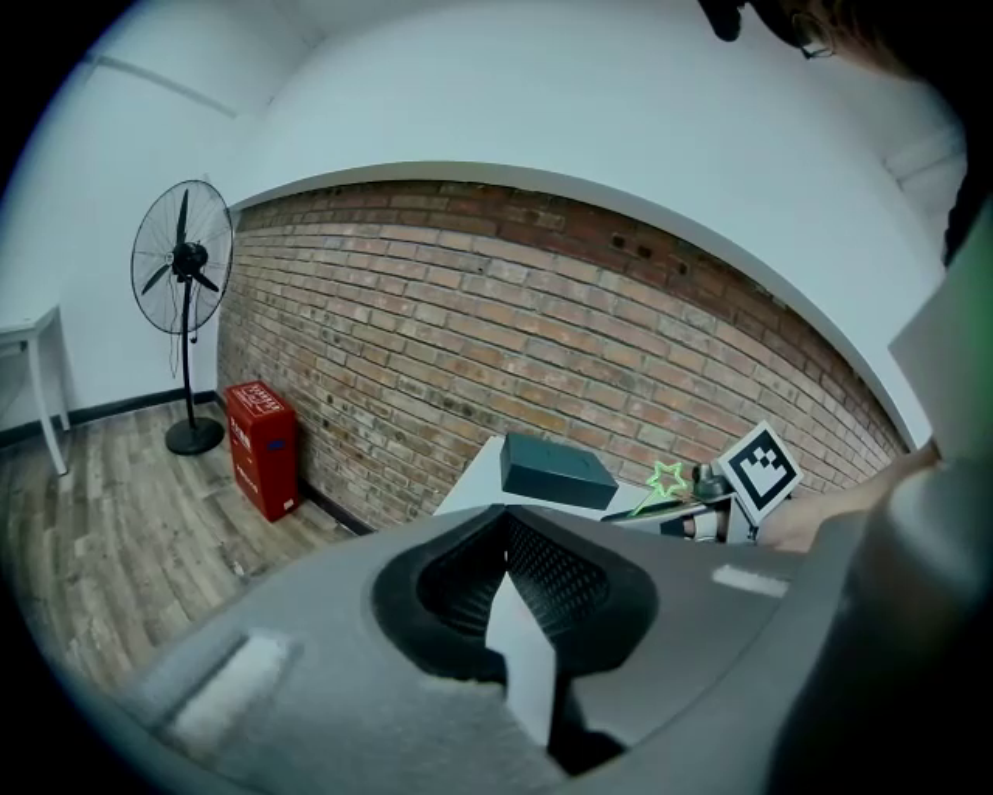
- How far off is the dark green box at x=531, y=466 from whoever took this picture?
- The camera is 43.0 centimetres from the dark green box at x=531, y=466.
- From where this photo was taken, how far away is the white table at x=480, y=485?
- About 43.9 centimetres from the camera.
